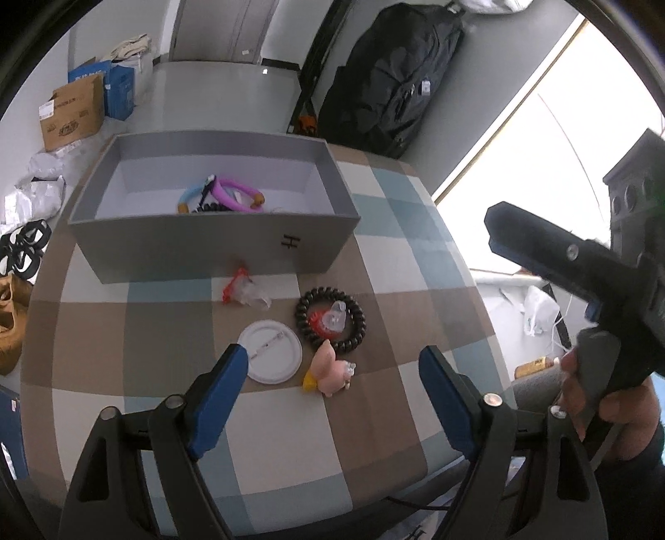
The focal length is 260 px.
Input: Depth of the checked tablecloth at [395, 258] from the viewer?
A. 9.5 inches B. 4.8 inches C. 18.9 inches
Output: A. 9.5 inches
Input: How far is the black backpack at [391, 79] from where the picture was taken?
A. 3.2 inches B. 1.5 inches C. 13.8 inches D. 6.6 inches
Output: C. 13.8 inches
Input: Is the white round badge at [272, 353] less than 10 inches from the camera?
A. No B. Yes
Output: B. Yes
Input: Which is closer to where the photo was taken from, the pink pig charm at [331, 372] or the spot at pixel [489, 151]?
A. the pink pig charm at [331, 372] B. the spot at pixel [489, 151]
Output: A. the pink pig charm at [331, 372]
